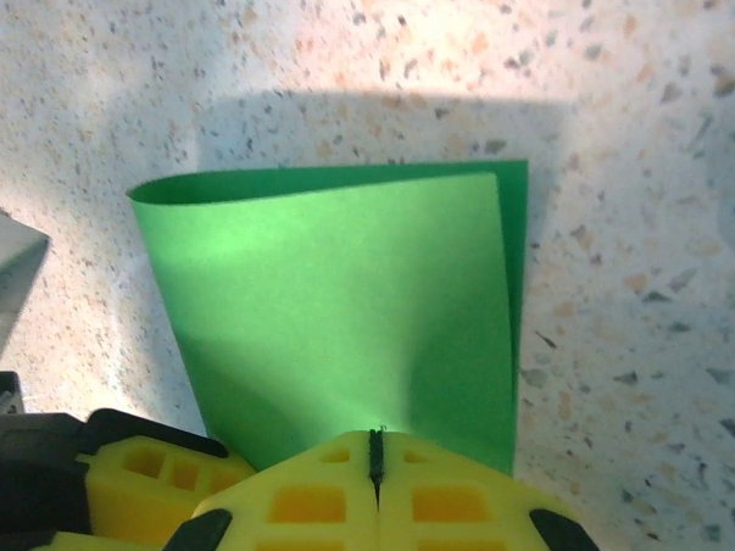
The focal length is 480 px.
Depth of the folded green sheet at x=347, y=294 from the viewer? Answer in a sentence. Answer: The depth is 8.3 cm.
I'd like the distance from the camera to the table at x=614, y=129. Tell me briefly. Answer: Close to 6.6 cm.
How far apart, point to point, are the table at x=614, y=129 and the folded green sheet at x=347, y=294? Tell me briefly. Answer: ~4.8 cm
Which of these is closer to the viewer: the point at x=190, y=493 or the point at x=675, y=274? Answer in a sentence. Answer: The point at x=675, y=274 is closer.
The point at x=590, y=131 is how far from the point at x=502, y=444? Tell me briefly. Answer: roughly 5.2 cm
